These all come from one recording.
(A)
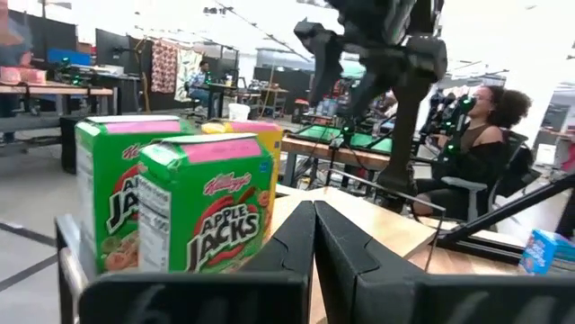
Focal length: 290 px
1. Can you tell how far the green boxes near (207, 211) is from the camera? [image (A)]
0.17m
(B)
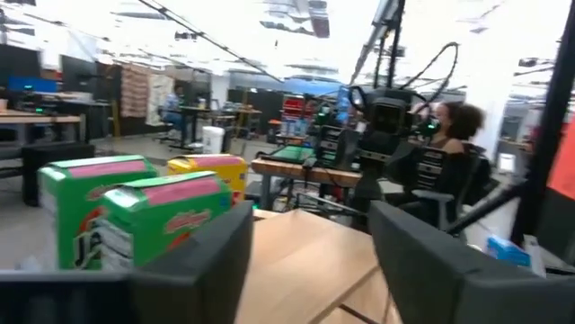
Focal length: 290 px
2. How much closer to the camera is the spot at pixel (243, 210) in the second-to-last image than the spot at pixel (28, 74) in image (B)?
3.58m
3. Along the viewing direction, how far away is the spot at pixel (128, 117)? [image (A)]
0.22m
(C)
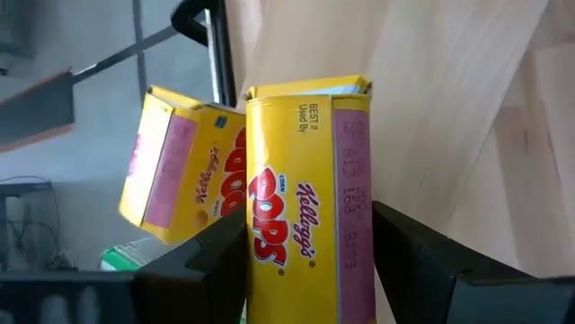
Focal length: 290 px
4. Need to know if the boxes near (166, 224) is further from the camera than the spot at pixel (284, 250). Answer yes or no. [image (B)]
no
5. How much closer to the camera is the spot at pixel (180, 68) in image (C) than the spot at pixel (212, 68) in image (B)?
3.62m
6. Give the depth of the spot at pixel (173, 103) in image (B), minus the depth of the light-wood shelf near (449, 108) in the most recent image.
5.10m
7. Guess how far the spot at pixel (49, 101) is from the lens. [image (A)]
3.58m
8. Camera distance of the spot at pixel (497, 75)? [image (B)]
4.06m
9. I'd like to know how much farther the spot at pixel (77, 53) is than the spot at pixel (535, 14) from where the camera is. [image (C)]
1.95m
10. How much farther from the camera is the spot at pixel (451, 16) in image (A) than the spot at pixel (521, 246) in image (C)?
3.80m
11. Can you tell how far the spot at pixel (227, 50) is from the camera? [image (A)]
5.13m
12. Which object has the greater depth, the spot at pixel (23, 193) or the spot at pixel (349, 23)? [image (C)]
the spot at pixel (23, 193)
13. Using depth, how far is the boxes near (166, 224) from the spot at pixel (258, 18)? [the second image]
5.27m
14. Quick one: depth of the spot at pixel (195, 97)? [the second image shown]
5.35m
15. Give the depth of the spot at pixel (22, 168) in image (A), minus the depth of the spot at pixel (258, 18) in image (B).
-1.98m
